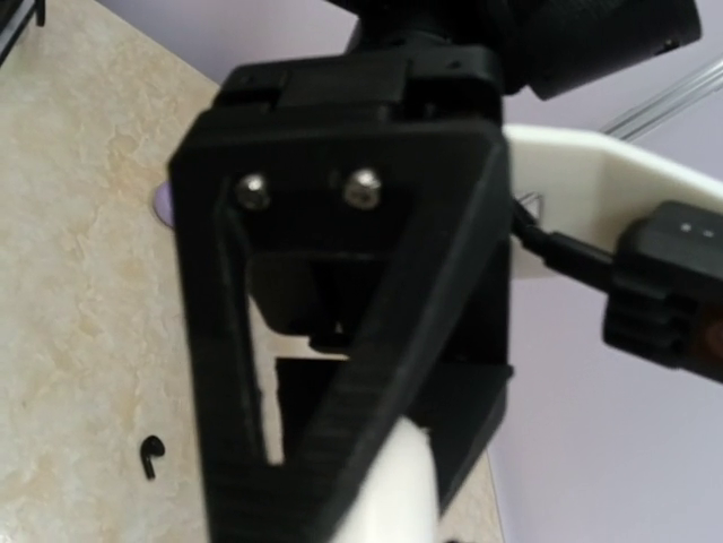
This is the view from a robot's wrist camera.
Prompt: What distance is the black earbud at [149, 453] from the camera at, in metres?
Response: 0.391

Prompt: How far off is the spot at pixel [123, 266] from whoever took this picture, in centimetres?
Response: 45.5

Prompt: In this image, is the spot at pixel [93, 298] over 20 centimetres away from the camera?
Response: Yes

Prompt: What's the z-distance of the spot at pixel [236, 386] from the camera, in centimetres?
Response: 8.9

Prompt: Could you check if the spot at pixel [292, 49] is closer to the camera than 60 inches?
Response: Yes

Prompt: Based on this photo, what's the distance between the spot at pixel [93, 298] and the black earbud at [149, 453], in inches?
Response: 4.9

